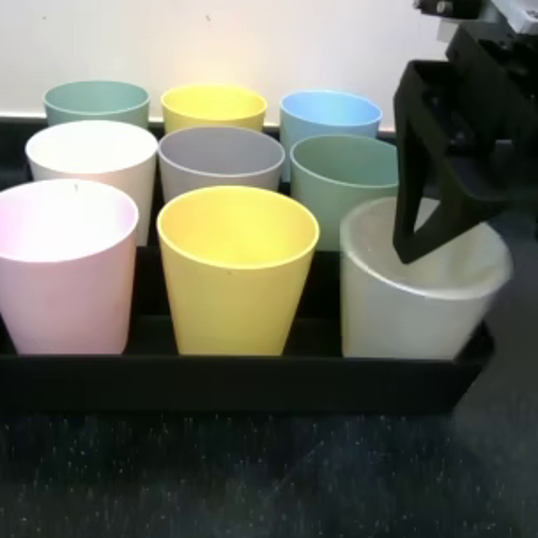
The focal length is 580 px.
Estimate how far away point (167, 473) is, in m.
0.256
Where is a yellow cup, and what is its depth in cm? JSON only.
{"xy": [238, 230], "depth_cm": 29.8}
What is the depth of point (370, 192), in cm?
31.6
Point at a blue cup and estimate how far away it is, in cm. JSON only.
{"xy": [344, 110], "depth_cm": 42.8}
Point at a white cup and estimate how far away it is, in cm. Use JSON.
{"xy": [415, 305], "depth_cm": 25.0}
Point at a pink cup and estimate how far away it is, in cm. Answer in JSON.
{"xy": [52, 229], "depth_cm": 28.8}
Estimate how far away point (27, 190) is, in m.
0.276
